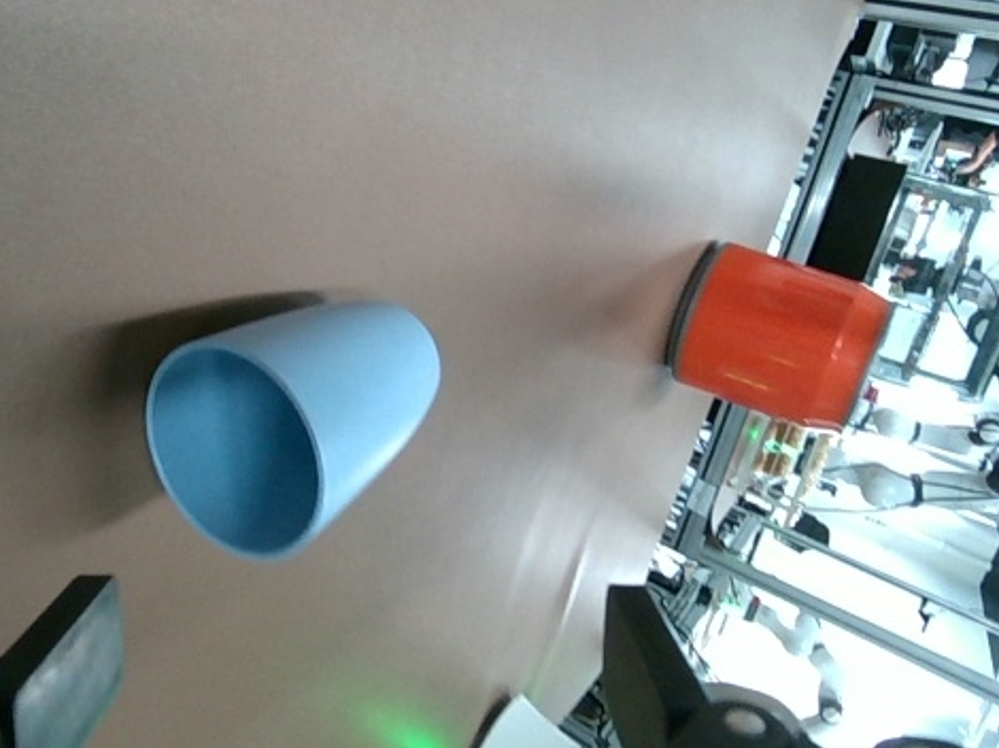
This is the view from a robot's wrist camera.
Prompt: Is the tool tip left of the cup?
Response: No

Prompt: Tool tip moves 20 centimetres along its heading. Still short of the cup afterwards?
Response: No

